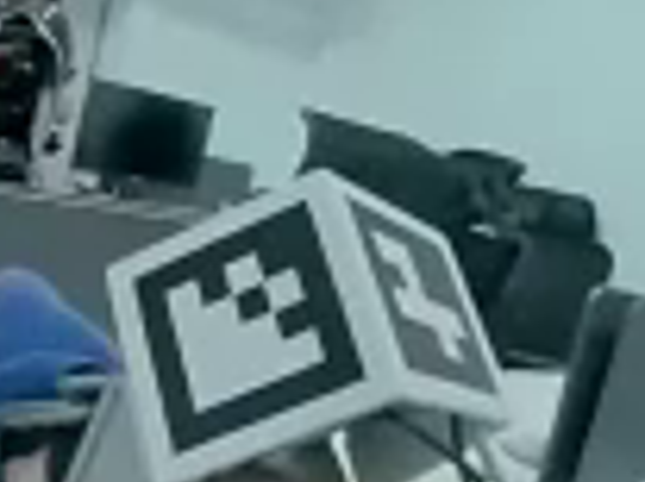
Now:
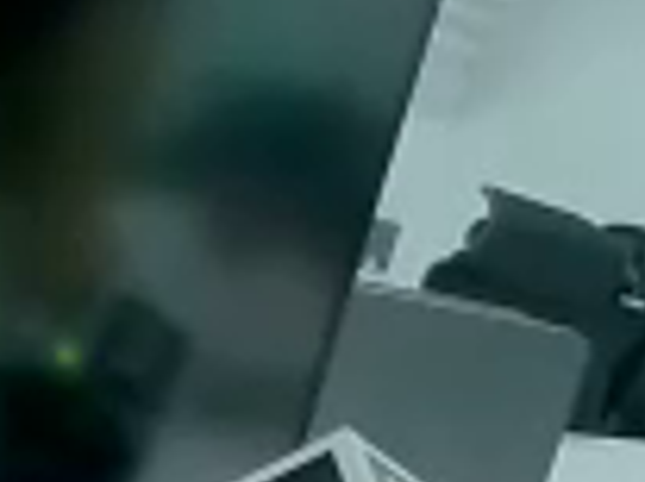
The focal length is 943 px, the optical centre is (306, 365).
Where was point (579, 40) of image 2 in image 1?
out of view
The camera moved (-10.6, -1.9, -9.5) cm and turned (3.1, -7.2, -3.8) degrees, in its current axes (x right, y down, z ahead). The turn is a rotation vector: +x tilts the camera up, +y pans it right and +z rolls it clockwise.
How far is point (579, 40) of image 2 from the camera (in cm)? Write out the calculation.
Match in image 1: out of view, so can't triangulate
Depth by eye ≈ 367.7 cm
